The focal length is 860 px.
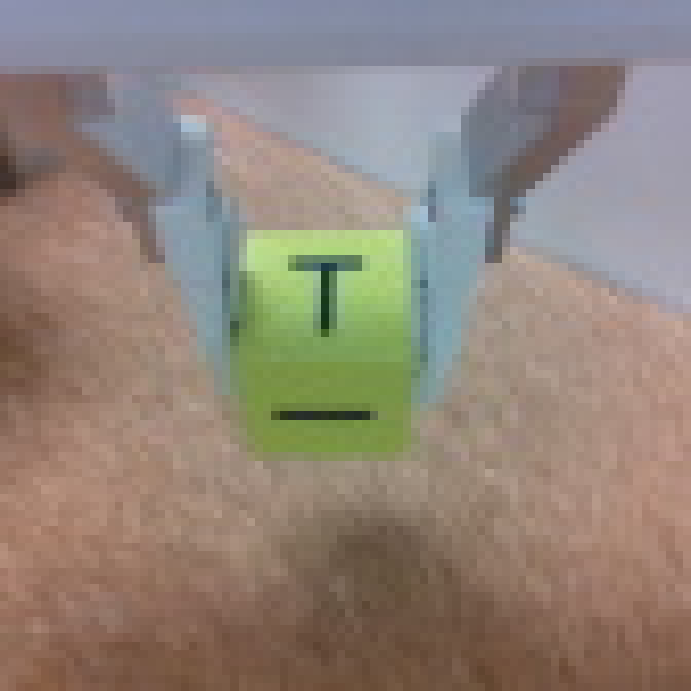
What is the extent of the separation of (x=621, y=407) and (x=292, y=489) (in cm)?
11.4

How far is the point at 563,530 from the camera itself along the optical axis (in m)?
0.256

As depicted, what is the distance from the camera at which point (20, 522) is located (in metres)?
0.246

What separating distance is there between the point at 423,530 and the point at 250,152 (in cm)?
18.9

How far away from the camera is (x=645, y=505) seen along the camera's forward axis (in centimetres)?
26.4

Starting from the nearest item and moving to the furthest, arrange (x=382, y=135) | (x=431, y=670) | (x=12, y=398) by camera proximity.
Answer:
(x=431, y=670) → (x=12, y=398) → (x=382, y=135)

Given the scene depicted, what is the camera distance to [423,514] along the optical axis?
25.8 centimetres

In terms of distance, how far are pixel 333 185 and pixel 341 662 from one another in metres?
0.197

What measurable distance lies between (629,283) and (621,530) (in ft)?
0.356

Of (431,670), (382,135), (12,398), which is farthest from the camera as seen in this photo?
(382,135)

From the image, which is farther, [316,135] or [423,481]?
[316,135]

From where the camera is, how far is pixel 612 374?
299mm

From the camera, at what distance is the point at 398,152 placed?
1.144 ft

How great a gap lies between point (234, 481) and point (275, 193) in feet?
0.445

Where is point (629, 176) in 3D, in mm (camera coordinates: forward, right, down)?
(306, 97, -60)

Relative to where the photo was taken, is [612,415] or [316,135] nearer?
[612,415]

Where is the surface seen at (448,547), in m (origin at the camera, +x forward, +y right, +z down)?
(0.250, 0.027, 0.058)

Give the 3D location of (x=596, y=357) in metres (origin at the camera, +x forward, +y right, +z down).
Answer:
(0.305, 0.085, 0.004)

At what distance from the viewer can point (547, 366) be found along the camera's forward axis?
0.301 metres

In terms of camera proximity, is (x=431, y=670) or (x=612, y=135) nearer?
(x=431, y=670)

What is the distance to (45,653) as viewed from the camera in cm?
22.2

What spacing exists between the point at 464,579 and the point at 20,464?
0.441 ft

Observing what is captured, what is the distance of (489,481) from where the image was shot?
26.7cm
